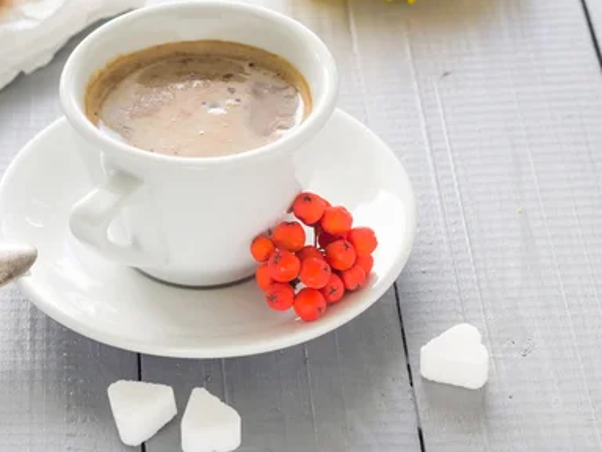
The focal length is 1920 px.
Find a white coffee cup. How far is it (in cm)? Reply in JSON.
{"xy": [188, 189], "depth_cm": 62.4}
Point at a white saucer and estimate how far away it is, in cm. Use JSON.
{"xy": [182, 308], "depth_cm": 65.1}
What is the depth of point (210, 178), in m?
0.62
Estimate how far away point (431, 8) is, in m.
0.82
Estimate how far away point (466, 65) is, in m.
0.79
